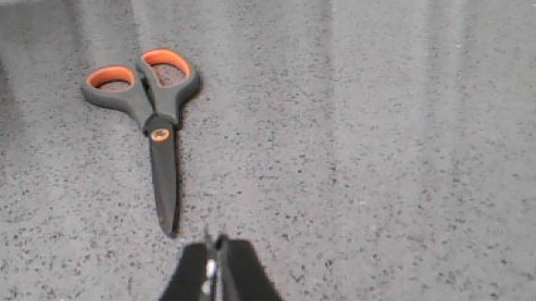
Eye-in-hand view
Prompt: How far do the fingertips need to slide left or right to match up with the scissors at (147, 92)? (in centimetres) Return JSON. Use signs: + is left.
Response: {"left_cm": 4.5}

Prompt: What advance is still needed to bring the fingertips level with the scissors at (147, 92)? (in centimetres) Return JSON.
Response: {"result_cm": 30.2}

